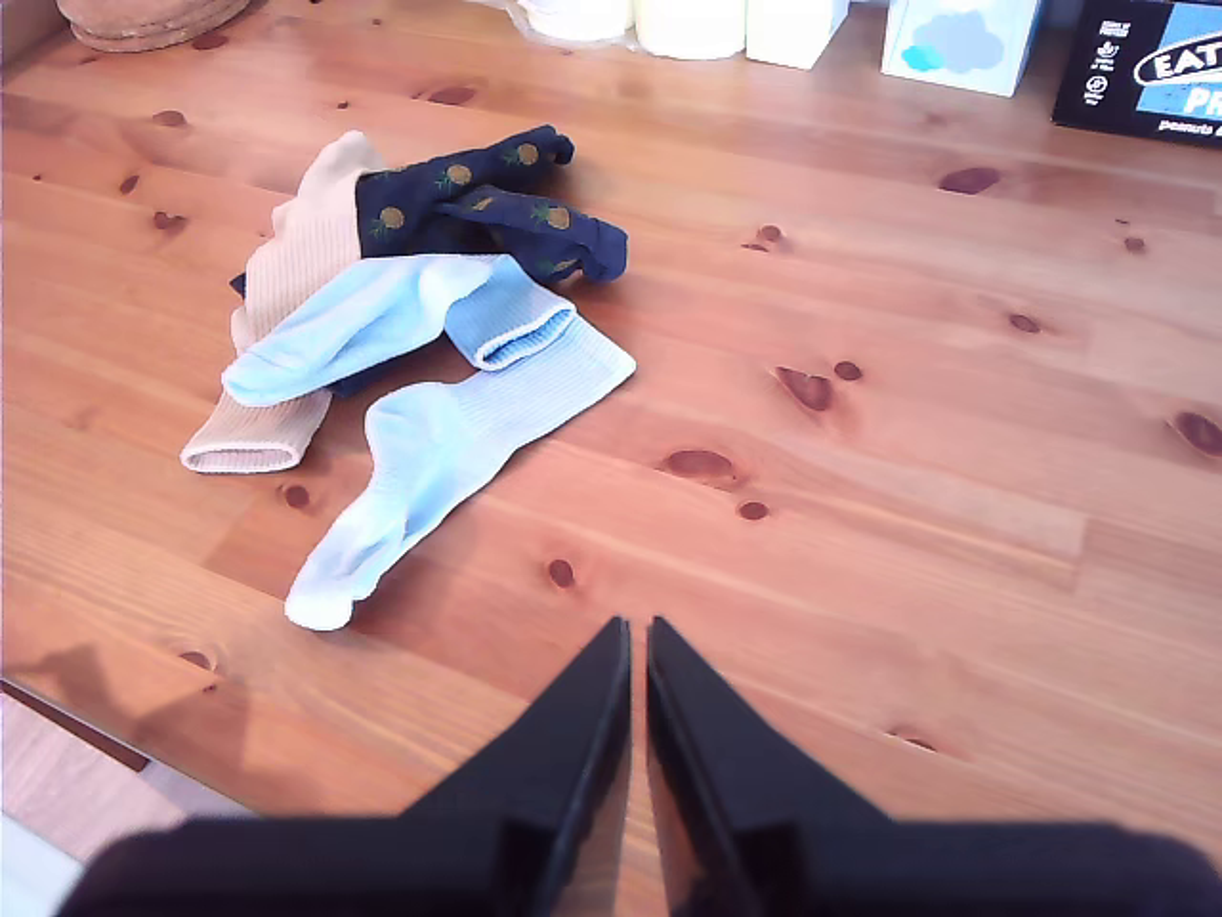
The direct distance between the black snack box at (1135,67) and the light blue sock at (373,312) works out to 19.7 inches.
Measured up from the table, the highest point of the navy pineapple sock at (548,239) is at 2.3 inches.
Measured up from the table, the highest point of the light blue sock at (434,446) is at 1.2 inches.
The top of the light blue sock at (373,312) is 1.9 inches above the table.
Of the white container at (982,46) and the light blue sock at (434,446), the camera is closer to the light blue sock.
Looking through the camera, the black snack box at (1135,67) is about 21.8 inches away.
